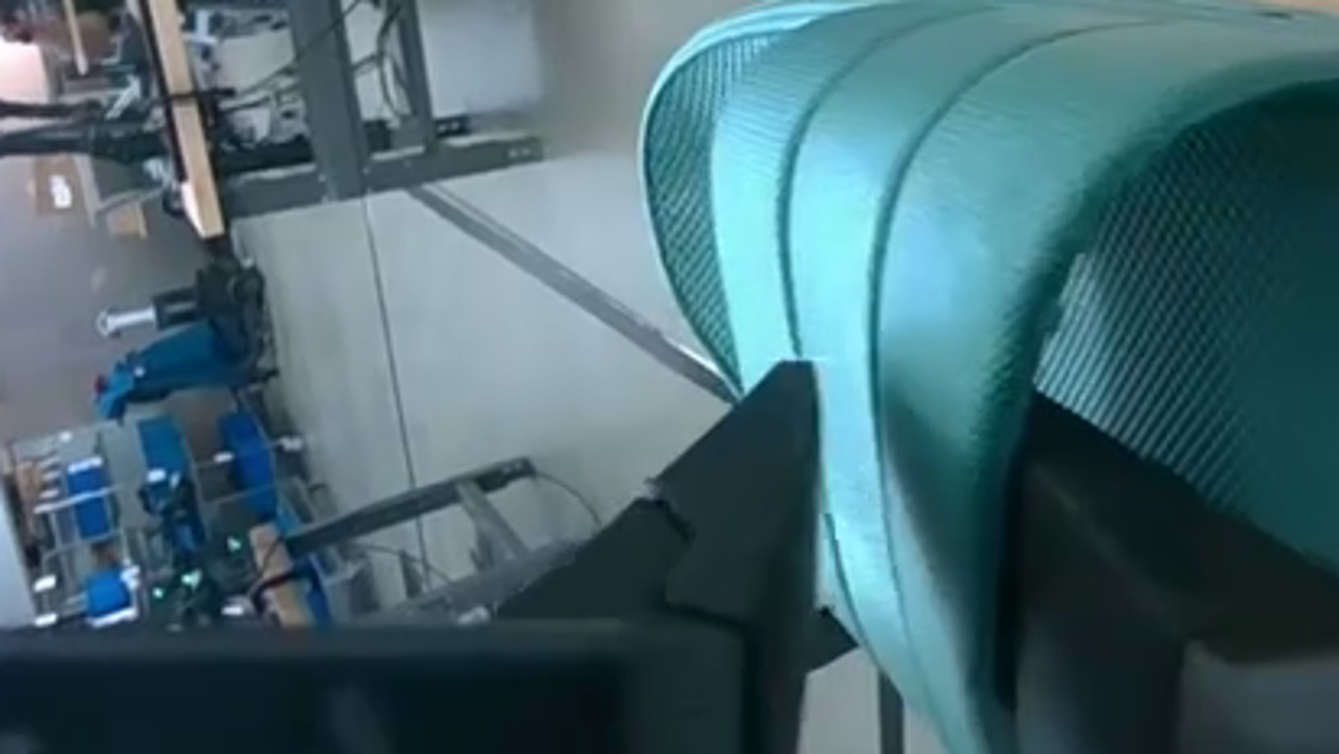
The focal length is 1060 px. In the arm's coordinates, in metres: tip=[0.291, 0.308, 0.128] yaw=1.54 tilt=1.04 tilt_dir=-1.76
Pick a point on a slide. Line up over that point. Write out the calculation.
Slide: at (1304, 310)
Spot straight below the gripper: (1092, 360)
Offset right in the picture ≈ 0.020 m
Offset up in the picture ≈ 0.010 m
Picture right, in the arm's axes = (cos(yaw), sin(yaw)) = (cos(1.54), sin(1.54)) = (0.031, 1.000)
Picture up, in the arm's axes = (-sin(yaw), cos(yaw)) = (-1.000, 0.031)
Move = offset right × picture right + offset up × picture up = 0.020 × (0.031, 1.000) + 0.010 × (-1.000, 0.031) = (-0.009, 0.020) m
New position = tip + move = (0.291, 0.308) + (-0.009, 0.020) = (0.282, 0.328) m
Distance to move = √((-0.009)² + 0.020²) = 0.022 m
Lined up already (within 0.02 m)? 0.022 ≥ 0.02, so no
